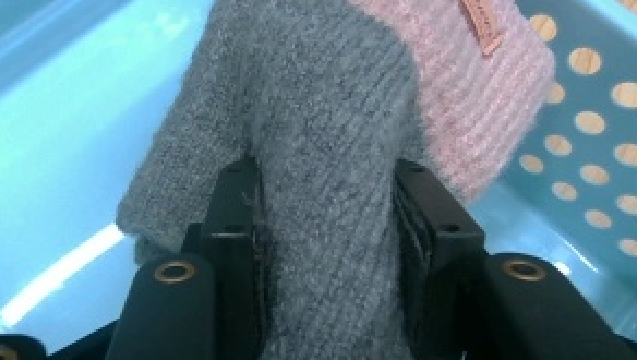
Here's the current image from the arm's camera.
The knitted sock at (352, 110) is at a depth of 10.0cm.
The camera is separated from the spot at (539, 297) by 7.0cm.
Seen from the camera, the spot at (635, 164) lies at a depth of 15.3cm.
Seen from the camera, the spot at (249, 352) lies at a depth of 8.1cm.
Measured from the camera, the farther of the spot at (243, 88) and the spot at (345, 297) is the spot at (243, 88).
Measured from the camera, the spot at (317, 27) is 10.5cm away.
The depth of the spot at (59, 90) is 19.2cm.
